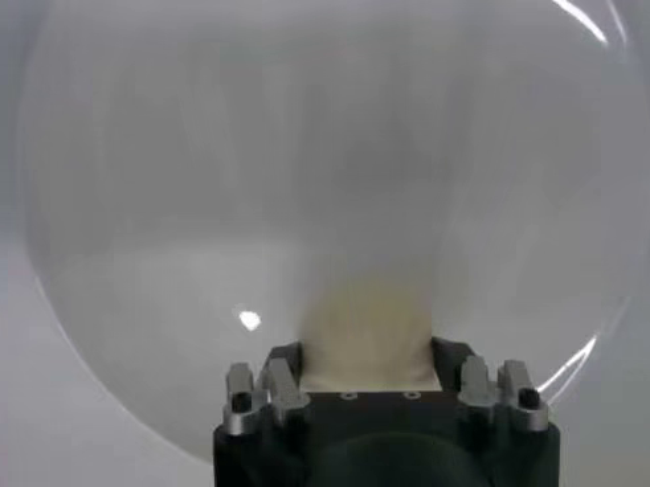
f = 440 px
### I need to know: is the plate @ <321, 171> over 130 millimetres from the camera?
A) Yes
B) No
A

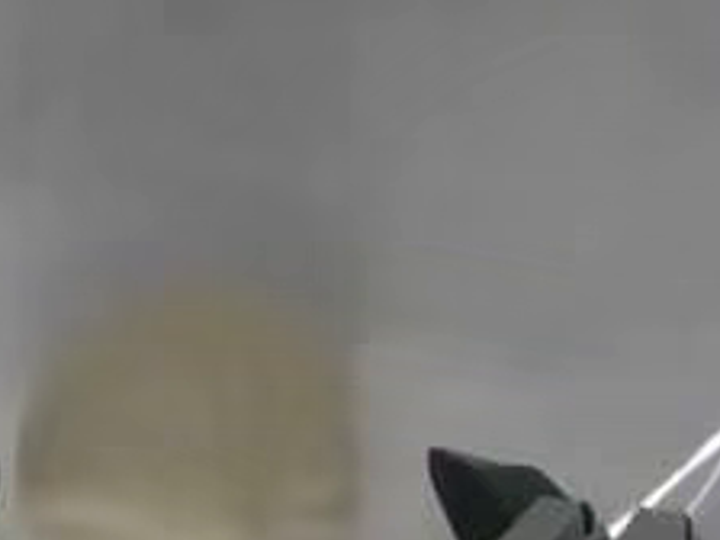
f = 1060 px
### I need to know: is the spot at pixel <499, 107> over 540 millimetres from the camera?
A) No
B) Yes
A

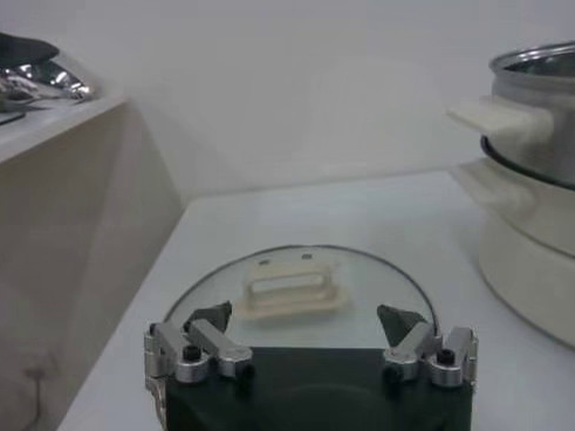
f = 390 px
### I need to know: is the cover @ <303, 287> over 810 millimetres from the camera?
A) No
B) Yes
A

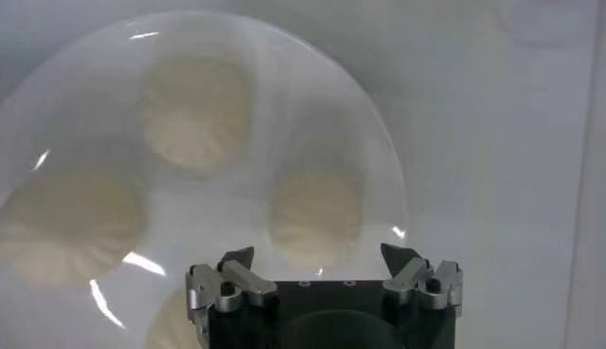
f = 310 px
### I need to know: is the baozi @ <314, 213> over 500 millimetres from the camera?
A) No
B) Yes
A

